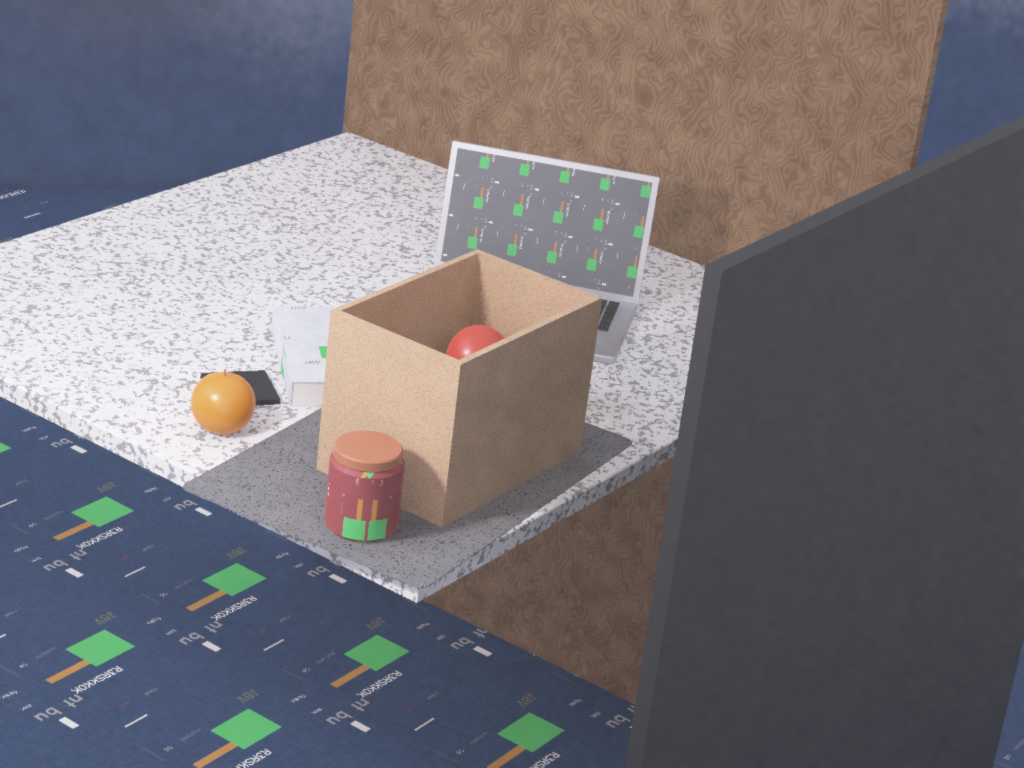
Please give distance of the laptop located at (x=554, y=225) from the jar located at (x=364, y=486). About 0.87 meters.
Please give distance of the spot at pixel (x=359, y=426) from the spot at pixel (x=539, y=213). About 0.73 meters.
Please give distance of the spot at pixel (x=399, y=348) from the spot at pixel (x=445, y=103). About 1.20 meters.
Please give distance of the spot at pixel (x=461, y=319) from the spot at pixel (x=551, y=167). About 0.48 meters.
